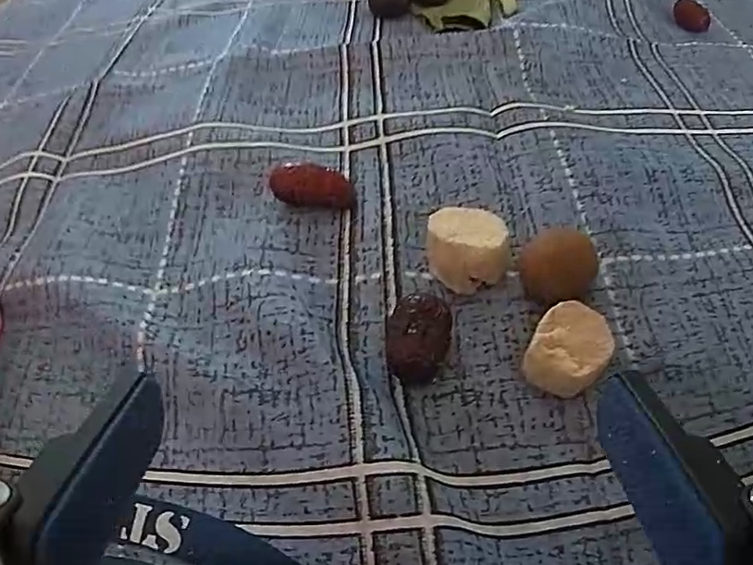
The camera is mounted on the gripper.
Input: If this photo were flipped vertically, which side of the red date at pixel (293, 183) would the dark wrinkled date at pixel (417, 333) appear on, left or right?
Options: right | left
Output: right
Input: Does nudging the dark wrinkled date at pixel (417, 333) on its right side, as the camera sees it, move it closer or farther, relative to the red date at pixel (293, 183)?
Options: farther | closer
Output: closer
